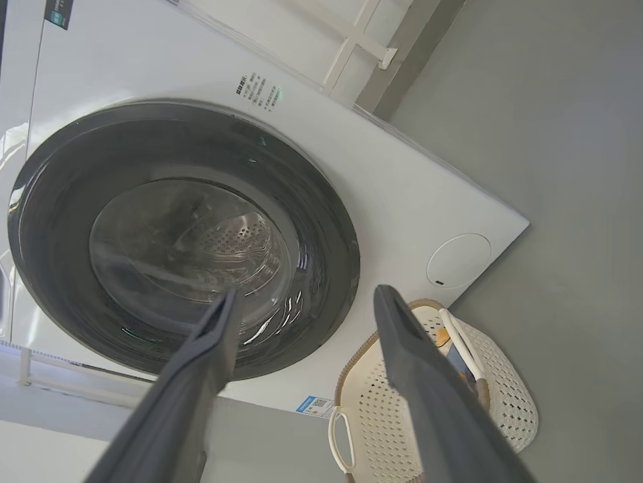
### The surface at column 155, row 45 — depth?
Around 32.2 cm.

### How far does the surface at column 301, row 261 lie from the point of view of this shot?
The depth is 46.6 cm.

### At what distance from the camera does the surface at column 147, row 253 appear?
The surface at column 147, row 253 sits about 48.6 cm away.

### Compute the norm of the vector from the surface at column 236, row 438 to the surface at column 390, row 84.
approx 136.6 cm

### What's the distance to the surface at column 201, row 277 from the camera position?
53.9 cm or so.

